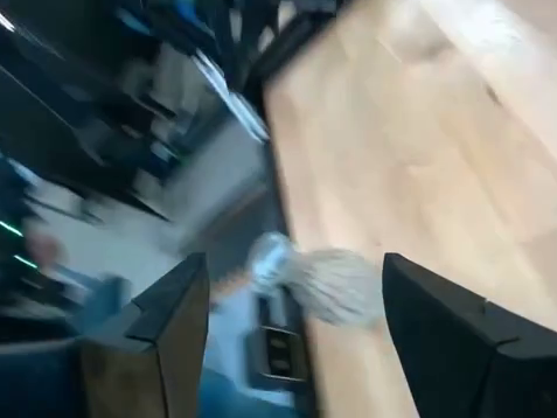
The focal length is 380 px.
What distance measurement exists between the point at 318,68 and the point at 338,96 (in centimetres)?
8.8

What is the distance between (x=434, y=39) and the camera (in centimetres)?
39.1

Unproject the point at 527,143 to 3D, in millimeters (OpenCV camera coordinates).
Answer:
(186, -49, 284)

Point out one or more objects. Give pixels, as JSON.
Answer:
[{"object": "clear vase", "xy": [324, 285]}]

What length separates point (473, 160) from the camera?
0.31 m

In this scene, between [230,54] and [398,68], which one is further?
[398,68]

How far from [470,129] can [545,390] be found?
1.041 ft

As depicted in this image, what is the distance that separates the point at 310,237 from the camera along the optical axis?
42.3 centimetres

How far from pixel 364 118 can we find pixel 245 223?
0.712 ft

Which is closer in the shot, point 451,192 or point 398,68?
point 451,192

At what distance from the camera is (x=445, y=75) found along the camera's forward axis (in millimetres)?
365

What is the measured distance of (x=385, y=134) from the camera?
1.298 feet

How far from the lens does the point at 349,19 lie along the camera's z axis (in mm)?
532

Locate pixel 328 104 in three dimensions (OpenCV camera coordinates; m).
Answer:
(0.065, -0.135, 0.491)

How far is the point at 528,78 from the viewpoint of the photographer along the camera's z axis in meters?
0.30

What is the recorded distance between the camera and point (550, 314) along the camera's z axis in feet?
0.77

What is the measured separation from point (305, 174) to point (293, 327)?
189 mm
